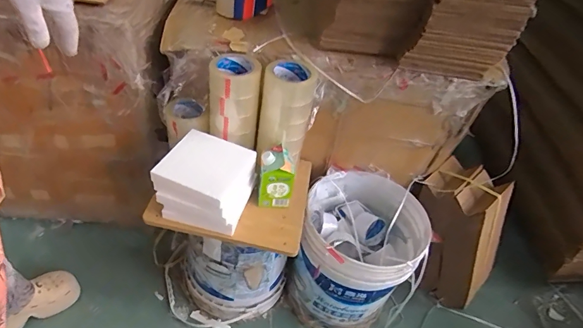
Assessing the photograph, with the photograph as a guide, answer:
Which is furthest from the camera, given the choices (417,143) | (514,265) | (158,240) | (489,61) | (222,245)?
(514,265)

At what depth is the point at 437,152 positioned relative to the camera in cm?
109.9

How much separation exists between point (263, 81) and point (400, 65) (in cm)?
27.7

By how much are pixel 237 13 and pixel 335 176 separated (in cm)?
48.0

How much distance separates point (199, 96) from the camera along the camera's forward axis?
951 millimetres

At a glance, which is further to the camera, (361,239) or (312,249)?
(361,239)

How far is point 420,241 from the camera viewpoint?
1.03 m

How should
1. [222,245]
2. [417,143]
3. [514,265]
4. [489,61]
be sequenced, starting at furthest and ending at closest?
[514,265] → [417,143] → [222,245] → [489,61]

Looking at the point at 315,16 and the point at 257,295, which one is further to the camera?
the point at 257,295

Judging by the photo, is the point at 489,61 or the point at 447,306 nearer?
the point at 489,61

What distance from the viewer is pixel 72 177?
1.14m

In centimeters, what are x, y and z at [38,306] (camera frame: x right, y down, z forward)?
(-71.0, 40.2, 101.2)

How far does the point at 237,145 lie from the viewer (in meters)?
0.87

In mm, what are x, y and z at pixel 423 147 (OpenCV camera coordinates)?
(327, -40, 1061)

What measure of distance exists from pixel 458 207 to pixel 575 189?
38.3 cm

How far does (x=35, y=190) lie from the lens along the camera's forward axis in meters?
1.15

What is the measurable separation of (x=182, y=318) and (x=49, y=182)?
587mm

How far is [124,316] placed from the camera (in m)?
1.11

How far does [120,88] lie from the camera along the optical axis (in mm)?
920

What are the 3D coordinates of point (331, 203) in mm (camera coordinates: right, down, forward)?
(105, 111, 1116)

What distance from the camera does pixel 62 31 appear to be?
1.659ft

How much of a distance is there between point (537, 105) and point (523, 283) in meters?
0.59

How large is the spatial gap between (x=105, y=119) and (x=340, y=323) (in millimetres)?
835
